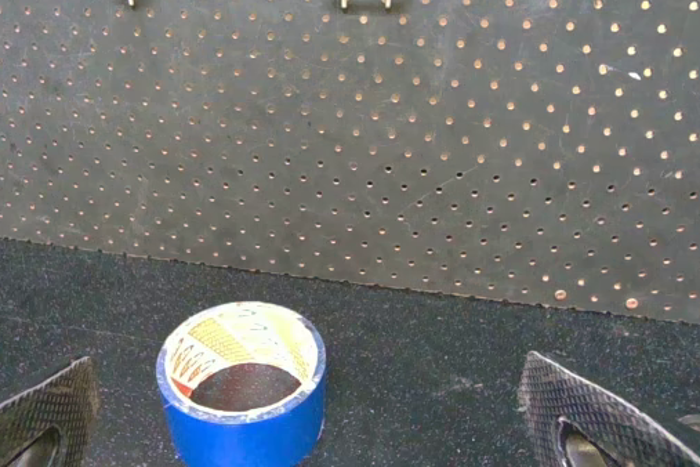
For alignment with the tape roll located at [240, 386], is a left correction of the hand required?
yes
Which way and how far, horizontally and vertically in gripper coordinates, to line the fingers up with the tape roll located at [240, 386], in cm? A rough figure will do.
5 cm to the left, 16 cm down
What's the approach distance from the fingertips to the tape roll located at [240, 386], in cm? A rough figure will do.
approximately 13 cm
